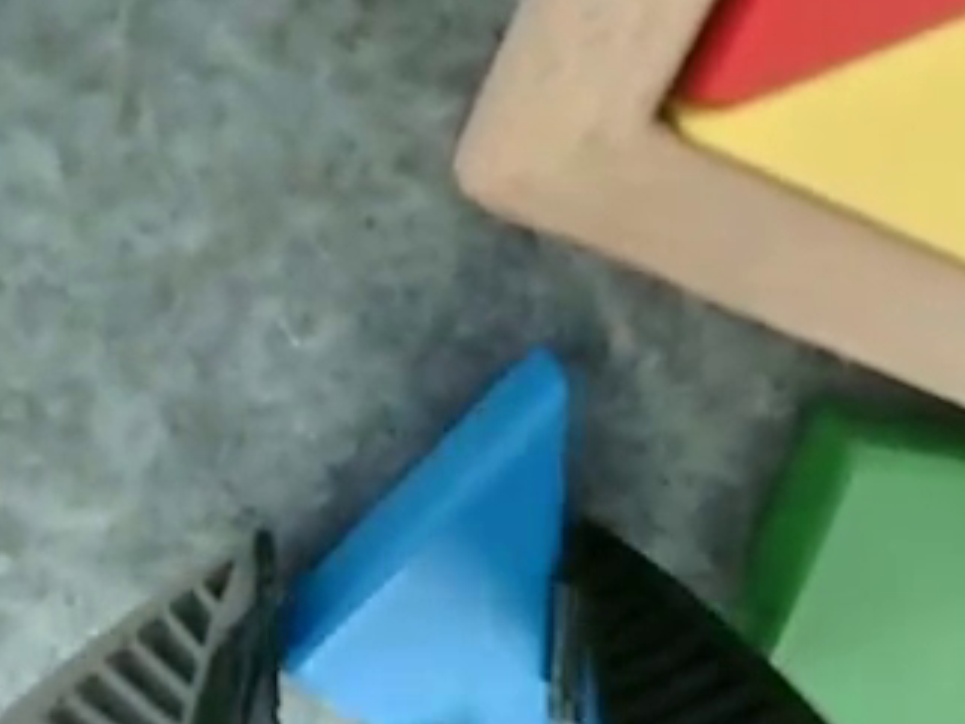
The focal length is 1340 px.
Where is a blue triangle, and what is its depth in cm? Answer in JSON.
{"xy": [448, 603], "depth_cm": 11.2}
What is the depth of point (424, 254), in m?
0.105
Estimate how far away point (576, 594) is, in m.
0.111
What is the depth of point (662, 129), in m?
0.093
